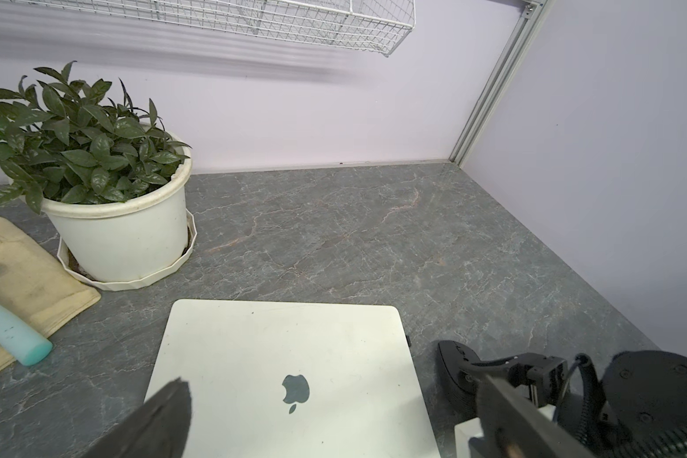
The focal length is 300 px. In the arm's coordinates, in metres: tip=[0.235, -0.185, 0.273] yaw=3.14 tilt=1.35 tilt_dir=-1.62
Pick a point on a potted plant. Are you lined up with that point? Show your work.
Potted plant: at (97, 168)
Where the gripper would land if lowered vertically: below the image
Offset right in the image ≈ -0.200 m
Offset up in the image ≈ 0.204 m
Image right, in the arm's axes = (cos(yaw), sin(yaw)) = (cos(3.14), sin(3.14)) = (-1.000, 0.002)
Image up, in the arm's axes = (-sin(yaw), cos(yaw)) = (-0.002, -1.000)
Move = offset right * image right + offset up * image up = -0.200 * (-1.000, 0.002) + 0.204 * (-0.002, -1.000) = (0.200, -0.204) m
Goal = tip + move = (0.235, -0.185) + (0.200, -0.204) = (0.435, -0.389) m
Length of the move = sqrt(0.200^2 + (-0.204)^2) = 0.286 m
Lined up (within 0.02 m)? 0.286 >= 0.02, so no
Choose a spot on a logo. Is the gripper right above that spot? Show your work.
Logo: at (296, 386)
Where the gripper would land if lowered vertically: below the image
Offset right in the image ≈ 0.021 m
Offset up in the image ≈ 0.113 m
Image right, in the arm's axes = (cos(yaw), sin(yaw)) = (cos(3.14), sin(3.14)) = (-1.000, 0.002)
Image up, in the arm's axes = (-sin(yaw), cos(yaw)) = (-0.002, -1.000)
Move = offset right * image right + offset up * image up = 0.021 * (-1.000, 0.002) + 0.113 * (-0.002, -1.000) = (-0.021, -0.113) m
Goal = tip + move = (0.235, -0.185) + (-0.021, -0.113) = (0.214, -0.298) m
Length of the move = sqrt((-0.021)^2 + (-0.113)^2) = 0.115 m
Lined up (within 0.02 m)? 0.115 >= 0.02, so no
